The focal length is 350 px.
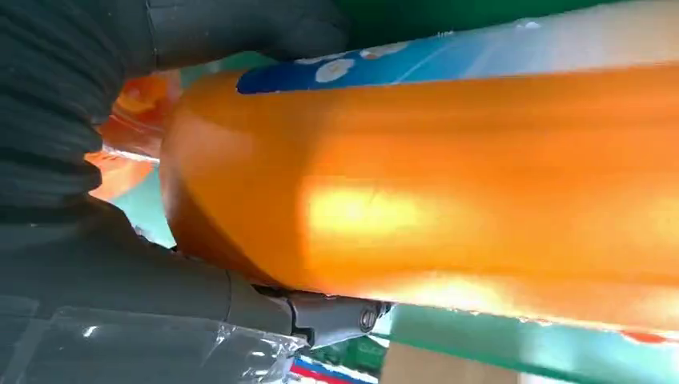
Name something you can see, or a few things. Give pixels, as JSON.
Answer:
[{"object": "bottle", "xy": [448, 184]}]

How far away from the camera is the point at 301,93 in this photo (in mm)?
95
